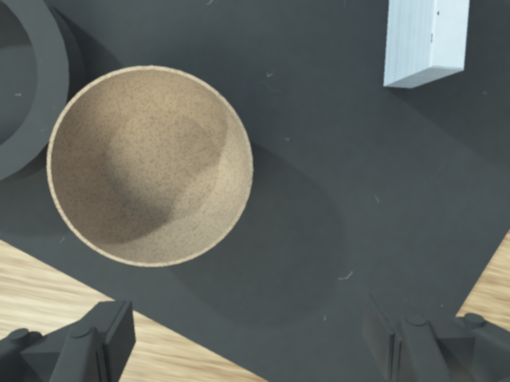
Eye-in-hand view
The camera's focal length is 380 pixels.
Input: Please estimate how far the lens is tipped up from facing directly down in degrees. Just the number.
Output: 9
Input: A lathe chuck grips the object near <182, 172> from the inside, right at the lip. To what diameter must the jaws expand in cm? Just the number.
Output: 7.8
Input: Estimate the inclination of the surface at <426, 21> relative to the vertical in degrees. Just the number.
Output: 0
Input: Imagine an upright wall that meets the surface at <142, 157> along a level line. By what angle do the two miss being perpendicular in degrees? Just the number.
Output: 0
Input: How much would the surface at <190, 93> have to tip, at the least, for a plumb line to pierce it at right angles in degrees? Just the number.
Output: 70
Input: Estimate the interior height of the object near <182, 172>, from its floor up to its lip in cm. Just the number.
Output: 3.4
